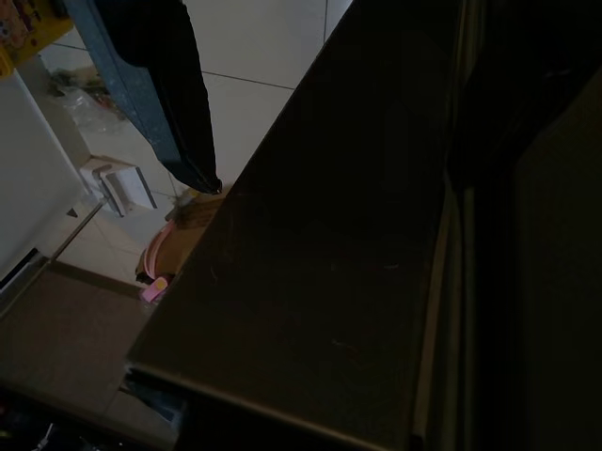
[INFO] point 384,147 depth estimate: 9.8 centimeters
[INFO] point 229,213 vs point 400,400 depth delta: 2.3 centimeters
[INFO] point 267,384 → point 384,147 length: 6.6 centimeters
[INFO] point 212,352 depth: 6.9 centimeters
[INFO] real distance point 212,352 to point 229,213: 3.1 centimeters
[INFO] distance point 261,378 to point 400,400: 2.4 centimeters
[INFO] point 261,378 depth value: 6.5 centimeters
